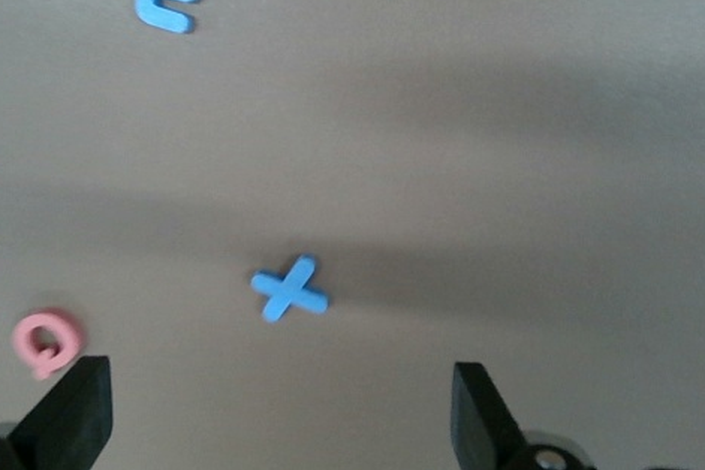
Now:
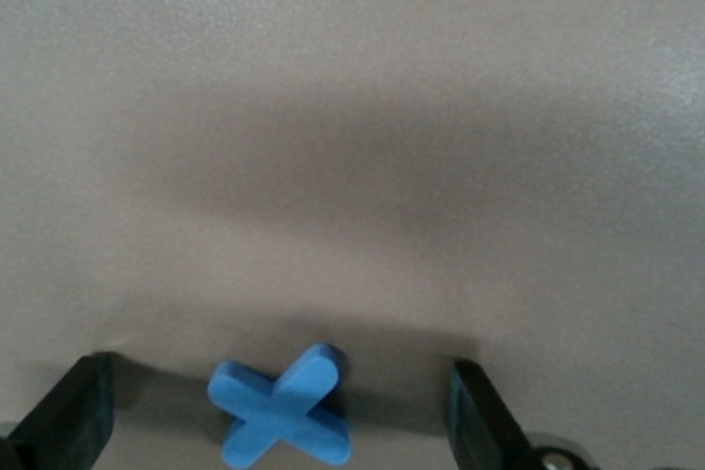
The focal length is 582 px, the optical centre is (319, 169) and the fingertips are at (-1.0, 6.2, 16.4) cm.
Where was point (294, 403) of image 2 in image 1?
[295, 283]
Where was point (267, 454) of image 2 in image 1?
[285, 311]
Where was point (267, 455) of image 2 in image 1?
[285, 312]
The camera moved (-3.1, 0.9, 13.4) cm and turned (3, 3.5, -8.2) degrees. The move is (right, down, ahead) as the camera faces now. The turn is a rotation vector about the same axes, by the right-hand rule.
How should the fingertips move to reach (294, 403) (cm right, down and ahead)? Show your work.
Match in image 1: (295, 283)
Lens distortion: small
Corrected for the turn = (295, 283) rotated by (-3, -3.5, 8.2) degrees = (240, 308)
Disparity in y = 308 - 403 = -95 px
Pixels from centre = 308 - 169 = 139 px
Depth = (focal length * move down - pixels from centre * move ahead) / disparity = (582 * 0.9 - 139 * 13.4) / (-95) = (523.8 - 1862.6) / (-95) = -1338.8 / (-95) = 14.1 cm
Right of the camera = (x - centre x) * depth / focal length = (294 - 319) * 14.1 / 582 = -0.6 cm
Down from the camera = (y - centre y) * depth / focal length = (403 - 169) * 14.1 / 582 = 5.7 cm
From the fingertips = (right, down, depth) - fingertips = (-0.6, 5.7, 14.1) - (-1.0, 6.2, 16.4) = (0.4, -0.5, -2.3) cm
Would the fingertips close on that exact spot? yes
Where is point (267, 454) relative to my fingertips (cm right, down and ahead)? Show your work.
Match in image 1: (285, 311)
Lens distortion: small
Corrected for the turn = (285, 311) rotated by (-3, -3.5, 8.2) degrees = (226, 336)
Disparity in y = 336 - 454 = -118 px
Pixels from centre = 336 - 169 = 167 px
Depth = (focal length * move down - pixels from centre * move ahead) / disparity = (582 * 0.9 - 167 * 13.4) / (-118) = (523.8 - 2237.8) / (-118) = -1714 / (-118) = 14.5 cm
Right of the camera = (x - centre x) * depth / focal length = (267 - 319) * 14.5 / 582 = -1.3 cm
Down from the camera = (y - centre y) * depth / focal length = (454 - 169) * 14.5 / 582 = 7.1 cm
From the fingertips = (right, down, depth) - fingertips = (-1.3, 7.1, 14.5) - (-1.0, 6.2, 16.4) = (-0.3, 0.9, -1.9) cm
Would the fingertips close on that exact spot? yes
